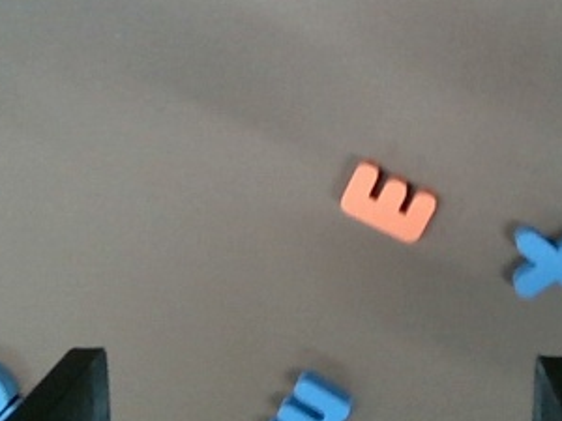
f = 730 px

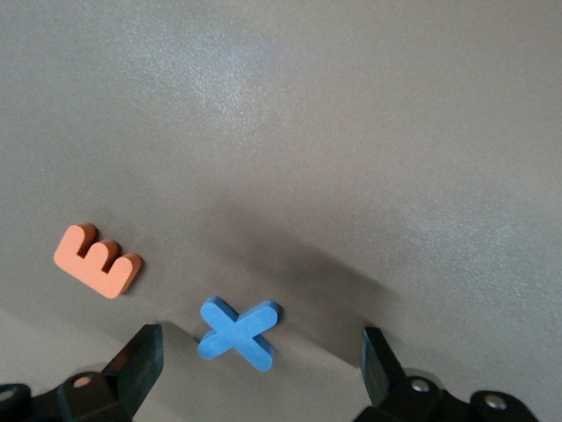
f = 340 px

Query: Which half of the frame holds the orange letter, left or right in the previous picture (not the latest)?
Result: right
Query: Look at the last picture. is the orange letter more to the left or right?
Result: left
